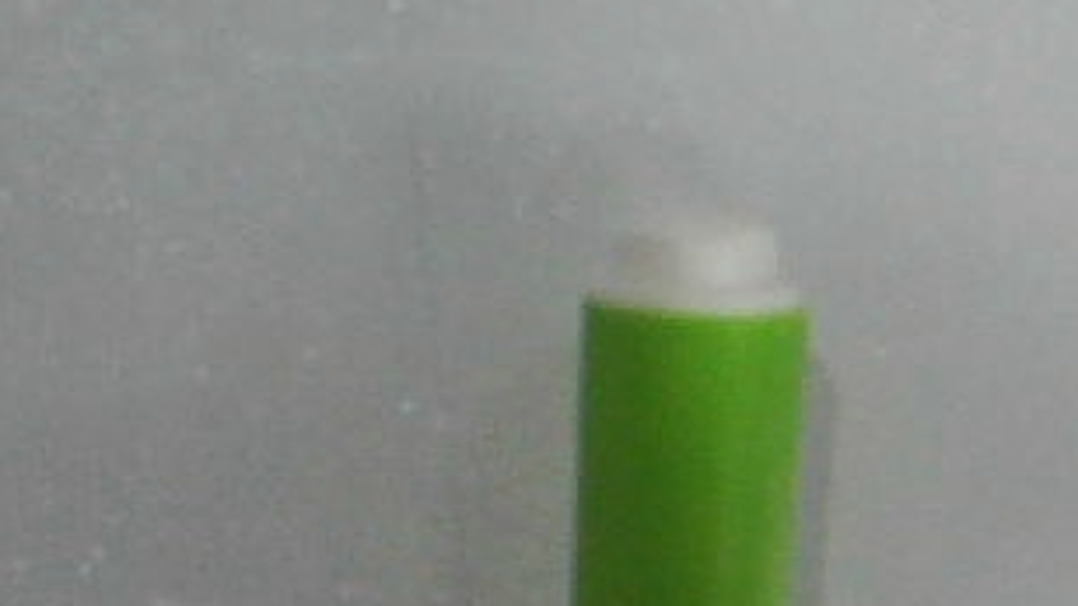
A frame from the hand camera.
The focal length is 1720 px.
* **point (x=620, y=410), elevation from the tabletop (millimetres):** 22
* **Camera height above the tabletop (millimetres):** 132
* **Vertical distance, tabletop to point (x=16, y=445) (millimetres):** 0
